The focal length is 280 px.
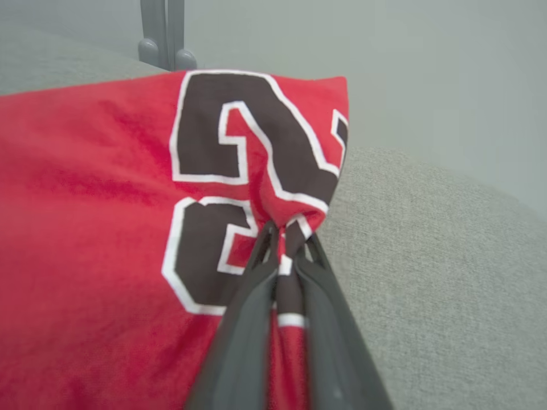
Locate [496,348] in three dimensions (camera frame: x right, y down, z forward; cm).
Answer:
(13.3, 8.6, 16.1)

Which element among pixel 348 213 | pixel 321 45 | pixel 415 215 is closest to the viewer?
pixel 348 213

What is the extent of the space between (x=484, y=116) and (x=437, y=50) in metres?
0.162

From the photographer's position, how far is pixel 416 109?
505mm

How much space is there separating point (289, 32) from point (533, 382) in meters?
0.500

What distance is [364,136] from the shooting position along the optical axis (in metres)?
0.563

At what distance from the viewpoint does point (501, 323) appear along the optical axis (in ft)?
0.573

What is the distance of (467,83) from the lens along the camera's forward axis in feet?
1.498

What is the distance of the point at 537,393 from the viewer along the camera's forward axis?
0.501 feet

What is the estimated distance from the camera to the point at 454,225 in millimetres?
221

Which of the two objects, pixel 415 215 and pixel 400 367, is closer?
pixel 400 367

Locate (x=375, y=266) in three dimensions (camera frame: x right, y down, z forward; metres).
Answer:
(0.062, 0.038, 0.171)

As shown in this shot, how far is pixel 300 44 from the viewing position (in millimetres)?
460

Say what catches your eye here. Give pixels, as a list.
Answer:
- jersey (54, 199)

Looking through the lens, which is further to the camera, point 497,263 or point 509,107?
point 509,107

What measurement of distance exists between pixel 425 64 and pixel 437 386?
475 mm

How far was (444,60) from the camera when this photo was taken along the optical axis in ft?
1.438

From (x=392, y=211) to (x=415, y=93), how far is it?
37.9 centimetres
